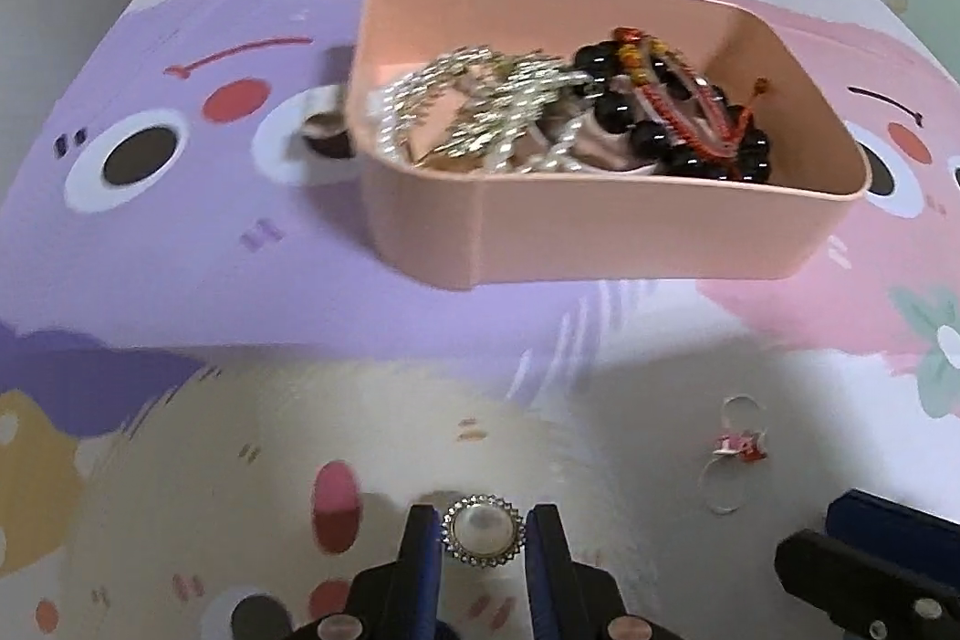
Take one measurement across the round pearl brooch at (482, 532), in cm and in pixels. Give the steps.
Physical size ≈ 1.8 cm
Endpoints: (482, 494), (482, 568)
Apparent size = 568 - 494 = 74 px
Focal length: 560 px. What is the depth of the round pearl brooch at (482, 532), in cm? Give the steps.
Distance from the camera = focal length * physical size / apparent size = 560 * 1.8 / 74 = 13.6 cm
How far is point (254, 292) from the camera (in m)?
0.176
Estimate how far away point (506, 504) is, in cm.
13.3
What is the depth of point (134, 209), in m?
0.193
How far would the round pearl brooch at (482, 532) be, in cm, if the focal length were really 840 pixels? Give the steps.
Distance from the camera = focal length * physical size / apparent size = 840 * 1.8 / 74 = 20.4 cm
